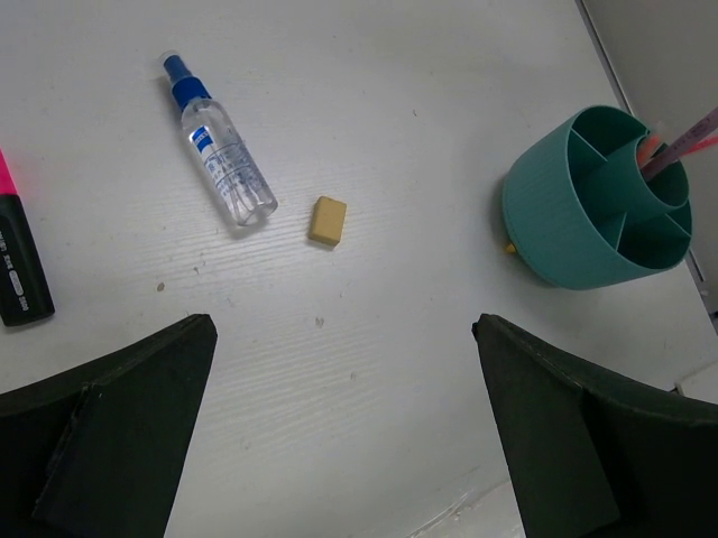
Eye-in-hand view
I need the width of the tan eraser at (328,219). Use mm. 23 mm
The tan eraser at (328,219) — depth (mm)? 329 mm
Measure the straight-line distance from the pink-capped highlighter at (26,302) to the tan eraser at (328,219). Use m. 0.191 m
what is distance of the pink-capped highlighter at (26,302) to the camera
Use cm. 23.9 cm
